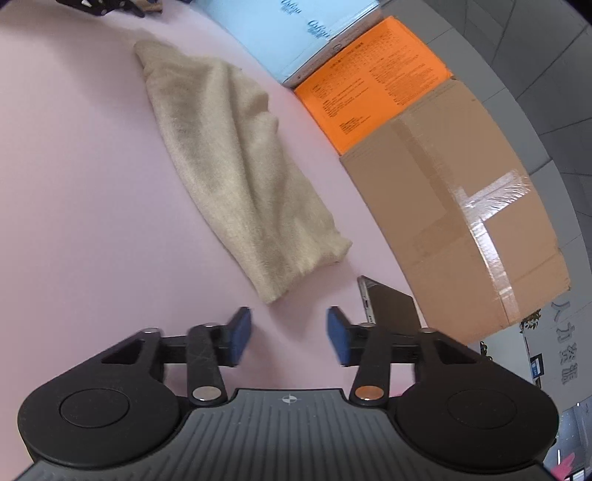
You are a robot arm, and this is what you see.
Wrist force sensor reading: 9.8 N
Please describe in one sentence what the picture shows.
The picture shows a beige cloth lying on a pale pinkish surface beside a taped cardboard box and an orange item, with the black fingers of a gripper in the foreground.
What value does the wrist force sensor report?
The wrist force sensor reports 9.8 N.
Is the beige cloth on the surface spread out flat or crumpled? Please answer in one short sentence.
The beige cloth is crumpled.
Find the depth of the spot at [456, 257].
approximately 398 mm
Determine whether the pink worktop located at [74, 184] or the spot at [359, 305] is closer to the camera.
the pink worktop located at [74, 184]
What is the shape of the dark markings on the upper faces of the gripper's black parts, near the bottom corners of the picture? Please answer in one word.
Circular
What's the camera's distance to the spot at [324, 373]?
approximately 198 mm
